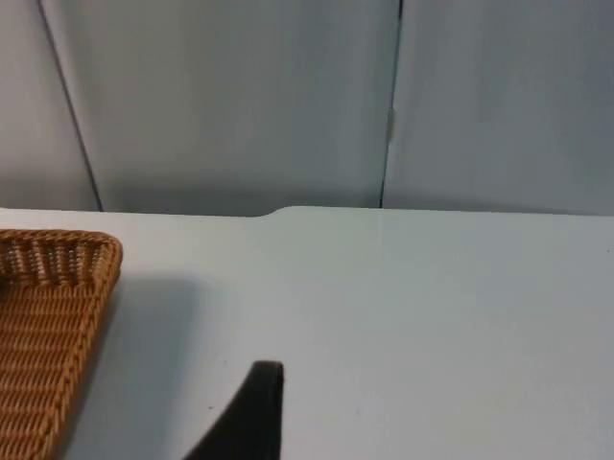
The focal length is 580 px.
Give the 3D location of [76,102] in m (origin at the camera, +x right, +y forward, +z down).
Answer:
(-0.287, 0.737, -0.181)

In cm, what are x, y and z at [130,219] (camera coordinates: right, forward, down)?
(-22.0, 73.7, -3.4)

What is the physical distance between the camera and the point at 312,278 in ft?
2.187

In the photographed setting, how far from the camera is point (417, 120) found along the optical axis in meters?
0.733

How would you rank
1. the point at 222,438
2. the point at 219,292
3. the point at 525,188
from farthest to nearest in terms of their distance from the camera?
the point at 525,188, the point at 219,292, the point at 222,438

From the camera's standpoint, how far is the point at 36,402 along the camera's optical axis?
0.520m

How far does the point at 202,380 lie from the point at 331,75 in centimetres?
38.4

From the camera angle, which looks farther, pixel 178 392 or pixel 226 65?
pixel 226 65

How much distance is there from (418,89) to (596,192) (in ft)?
0.949

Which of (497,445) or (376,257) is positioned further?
(376,257)

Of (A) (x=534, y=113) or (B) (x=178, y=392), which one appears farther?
(A) (x=534, y=113)

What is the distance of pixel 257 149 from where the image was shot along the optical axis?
771 millimetres

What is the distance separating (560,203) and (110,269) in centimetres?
58.9

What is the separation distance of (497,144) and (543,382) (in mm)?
321

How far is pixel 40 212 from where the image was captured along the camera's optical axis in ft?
2.454

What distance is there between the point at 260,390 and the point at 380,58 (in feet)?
2.096

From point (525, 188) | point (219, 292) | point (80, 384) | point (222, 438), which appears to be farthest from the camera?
point (525, 188)

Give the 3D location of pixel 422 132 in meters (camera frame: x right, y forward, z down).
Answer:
(0.148, 0.745, -0.145)

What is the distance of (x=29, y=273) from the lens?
64.0cm

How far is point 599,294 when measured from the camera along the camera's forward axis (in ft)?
2.177

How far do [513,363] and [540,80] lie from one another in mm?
337

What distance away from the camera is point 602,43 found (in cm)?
65.8

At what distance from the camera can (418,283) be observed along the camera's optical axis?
66.7 cm
